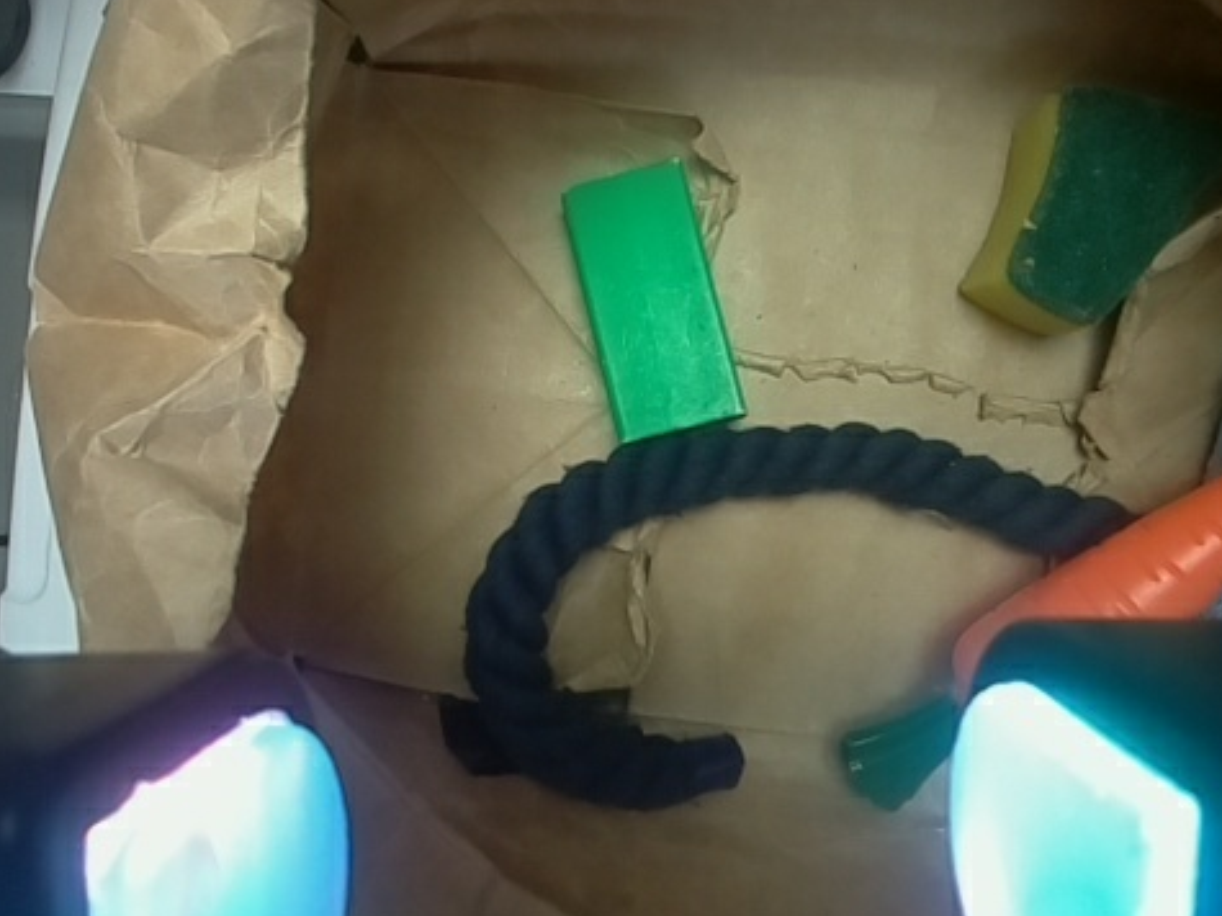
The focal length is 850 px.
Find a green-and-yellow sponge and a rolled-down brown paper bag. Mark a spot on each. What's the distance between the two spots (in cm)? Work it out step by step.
Green-and-yellow sponge: at (1092, 204), depth ~ 17.9 cm
Rolled-down brown paper bag: at (158, 245), depth ~ 10.8 cm
Gap across the image ~ 16.6 cm
Depth gap = 17.9 - 10.8 = 7.1 cm
Distance = sqrt(gap across the image**2 + depth gap**2) = sqrt(16.6**2 + 7.1**2) = 18.1 cm
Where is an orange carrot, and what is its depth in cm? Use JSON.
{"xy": [1143, 564], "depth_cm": 17.4}
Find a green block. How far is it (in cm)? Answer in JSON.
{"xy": [649, 294], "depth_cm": 19.3}
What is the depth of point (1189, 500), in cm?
17.5
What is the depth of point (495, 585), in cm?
18.1
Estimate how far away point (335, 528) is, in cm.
21.4
